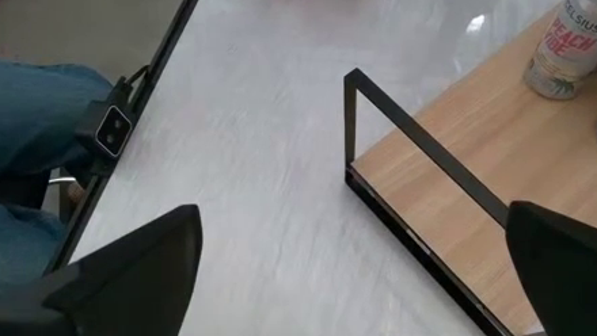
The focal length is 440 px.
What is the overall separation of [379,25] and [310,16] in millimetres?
88

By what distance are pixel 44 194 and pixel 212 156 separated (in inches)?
12.22

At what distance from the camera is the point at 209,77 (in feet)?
1.725

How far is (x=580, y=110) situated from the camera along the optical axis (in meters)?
0.416

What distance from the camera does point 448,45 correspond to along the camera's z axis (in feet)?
1.699

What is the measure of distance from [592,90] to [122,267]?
0.485 m

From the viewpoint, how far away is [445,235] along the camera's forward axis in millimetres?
371

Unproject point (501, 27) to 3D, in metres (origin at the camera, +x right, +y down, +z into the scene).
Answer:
(0.246, -0.170, 0.524)

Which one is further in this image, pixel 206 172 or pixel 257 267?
pixel 206 172

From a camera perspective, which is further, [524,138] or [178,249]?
[524,138]

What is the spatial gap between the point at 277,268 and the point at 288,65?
9.49 inches

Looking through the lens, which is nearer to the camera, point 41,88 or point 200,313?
point 200,313

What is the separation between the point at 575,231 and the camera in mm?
85

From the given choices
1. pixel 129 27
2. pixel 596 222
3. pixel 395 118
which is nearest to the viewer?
pixel 395 118

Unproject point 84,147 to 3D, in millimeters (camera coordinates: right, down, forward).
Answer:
(-215, -21, 449)

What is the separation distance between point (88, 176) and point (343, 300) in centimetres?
30.3

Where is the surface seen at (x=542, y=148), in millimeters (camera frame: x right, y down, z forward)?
(225, -18, 400)

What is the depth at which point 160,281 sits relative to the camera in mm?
86

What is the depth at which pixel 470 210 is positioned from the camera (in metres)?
0.378

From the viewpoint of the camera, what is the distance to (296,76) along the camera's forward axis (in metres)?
0.515

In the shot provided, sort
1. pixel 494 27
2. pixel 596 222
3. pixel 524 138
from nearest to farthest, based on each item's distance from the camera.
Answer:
1. pixel 596 222
2. pixel 524 138
3. pixel 494 27

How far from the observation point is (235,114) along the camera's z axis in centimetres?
49.9

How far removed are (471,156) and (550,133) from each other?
0.081m
